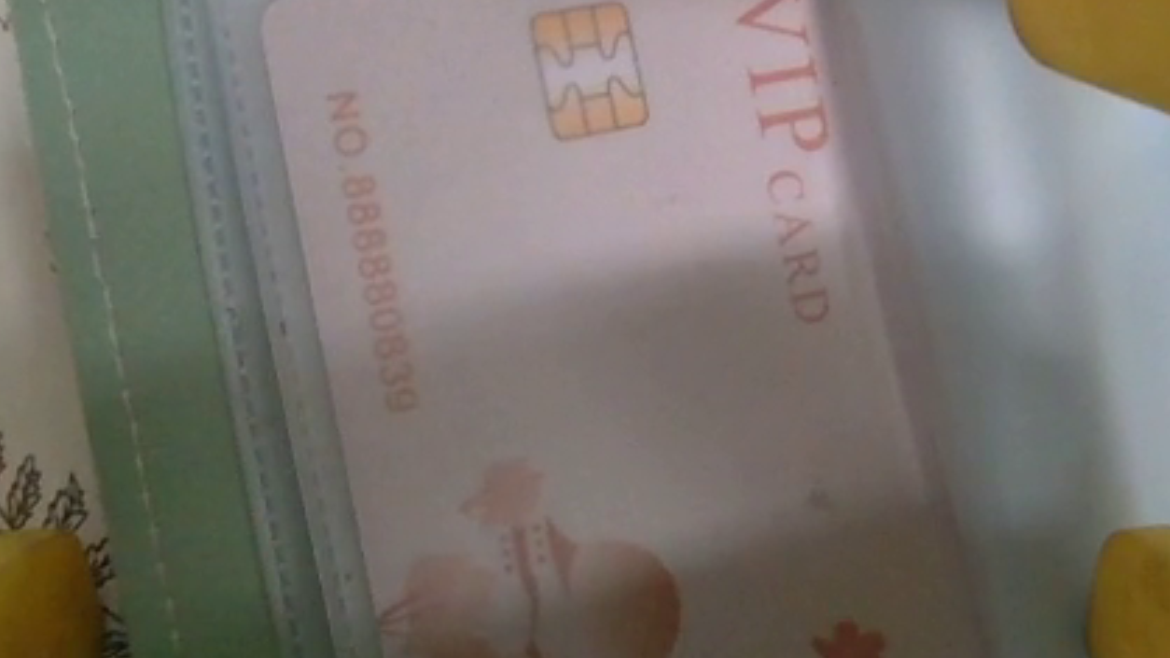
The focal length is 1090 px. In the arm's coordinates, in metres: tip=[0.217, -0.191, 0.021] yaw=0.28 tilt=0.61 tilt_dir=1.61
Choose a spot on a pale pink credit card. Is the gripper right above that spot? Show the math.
Pale pink credit card: at (664, 550)
Where the gripper would land: (635, 571)
Gap right in the picture ≈ 0.002 m
Gap up in the picture ≈ 0.002 m
Picture right, in the arm's axes = (cos(yaw), sin(yaw)) = (cos(0.28), sin(0.28)) = (0.961, 0.276)
Picture up, in the arm's axes = (-sin(yaw), cos(yaw)) = (-0.276, 0.961)
Move = gap right × picture right + gap up × picture up = 0.002 × (0.961, 0.276) + 0.002 × (-0.276, 0.961) = (0.001, 0.002) m
Goal = tip + move = (0.217, -0.191) + (0.001, 0.002) = (0.218, -0.189) m
Length of the move = √(0.001² + 0.002²) = 0.002 m
Lined up (within 0.02 m)? 0.002 < 0.02, so yes
